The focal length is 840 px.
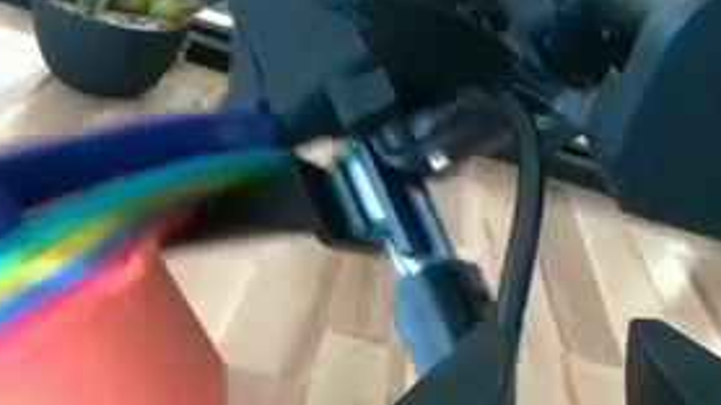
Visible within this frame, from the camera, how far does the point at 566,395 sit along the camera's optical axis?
1.432 feet

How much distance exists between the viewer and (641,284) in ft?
1.962

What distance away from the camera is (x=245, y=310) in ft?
1.424

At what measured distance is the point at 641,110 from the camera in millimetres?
172

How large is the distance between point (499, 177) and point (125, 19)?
0.313 meters

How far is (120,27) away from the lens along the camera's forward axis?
0.591 metres

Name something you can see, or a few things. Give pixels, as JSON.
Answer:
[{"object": "nested measuring cups", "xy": [9, 325]}]

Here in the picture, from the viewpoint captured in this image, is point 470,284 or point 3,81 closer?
point 470,284

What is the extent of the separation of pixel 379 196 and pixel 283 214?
0.029 m

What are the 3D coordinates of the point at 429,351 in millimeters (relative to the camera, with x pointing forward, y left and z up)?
(235, -20, -42)

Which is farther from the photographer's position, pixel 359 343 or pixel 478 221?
pixel 478 221

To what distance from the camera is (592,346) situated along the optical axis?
19.38 inches

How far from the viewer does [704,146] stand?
17.5 cm

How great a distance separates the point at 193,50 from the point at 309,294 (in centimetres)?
37.6

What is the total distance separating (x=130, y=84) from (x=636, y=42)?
0.493 meters

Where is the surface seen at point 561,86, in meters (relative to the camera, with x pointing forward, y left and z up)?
(0.240, -0.059, 0.034)

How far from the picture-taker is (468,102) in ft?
0.789

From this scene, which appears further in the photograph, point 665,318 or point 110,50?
point 110,50
